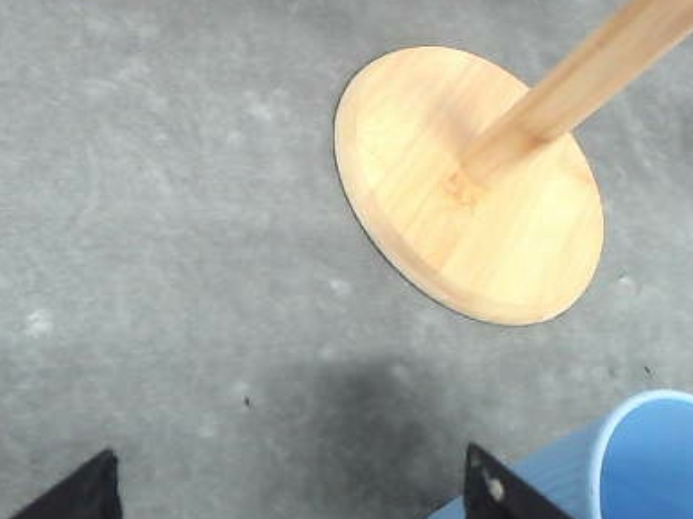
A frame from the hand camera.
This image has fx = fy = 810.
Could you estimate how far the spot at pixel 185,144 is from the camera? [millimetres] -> 340mm
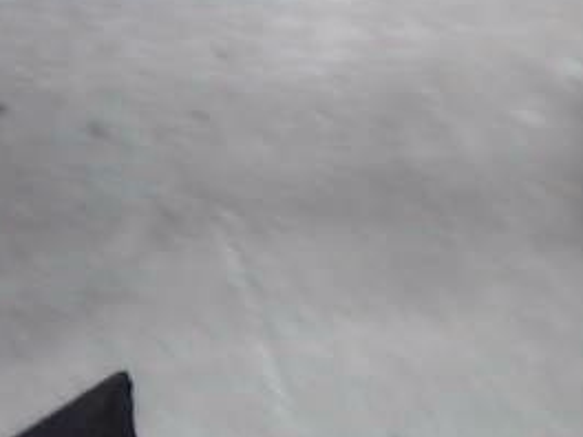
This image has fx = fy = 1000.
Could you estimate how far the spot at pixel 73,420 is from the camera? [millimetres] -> 117mm
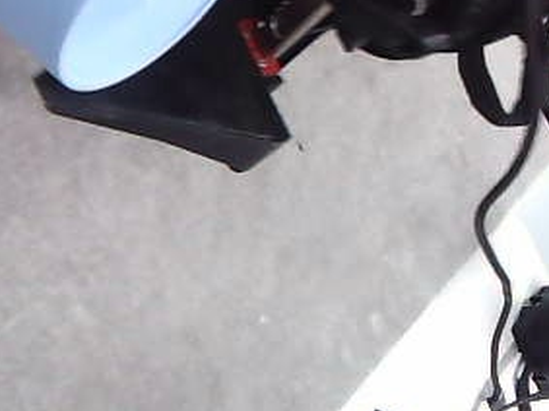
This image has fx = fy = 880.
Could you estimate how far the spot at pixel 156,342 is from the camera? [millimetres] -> 389mm
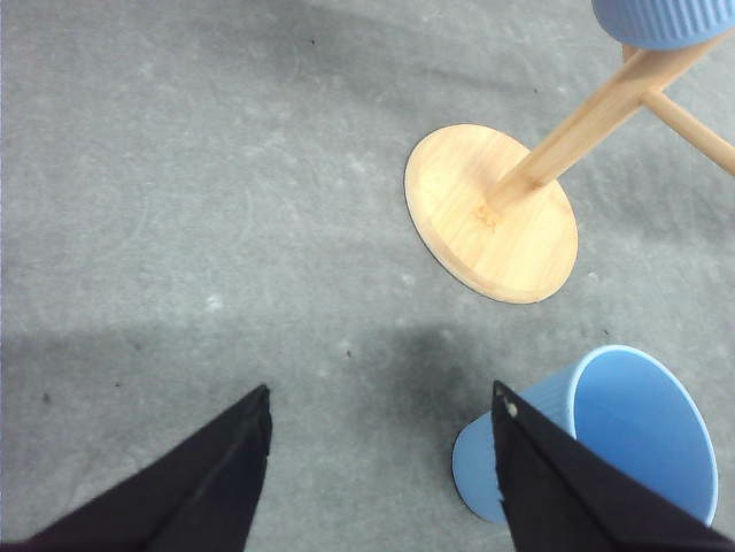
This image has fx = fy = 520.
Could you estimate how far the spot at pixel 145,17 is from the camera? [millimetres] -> 341mm
